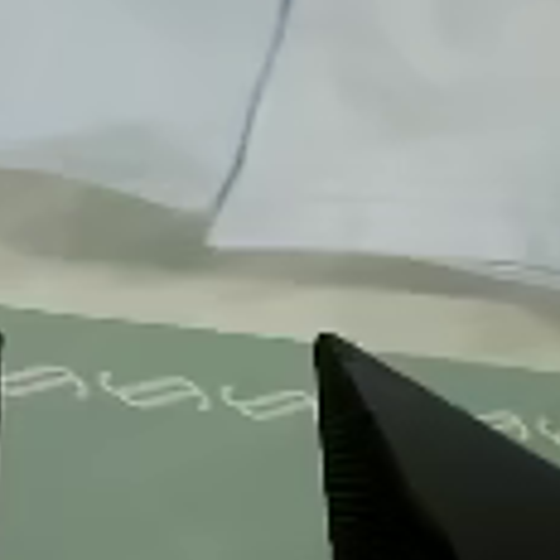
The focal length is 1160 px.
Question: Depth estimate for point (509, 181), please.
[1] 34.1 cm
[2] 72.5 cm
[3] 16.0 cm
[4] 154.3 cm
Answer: [1] 34.1 cm

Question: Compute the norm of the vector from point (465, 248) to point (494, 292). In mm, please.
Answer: 17 mm.

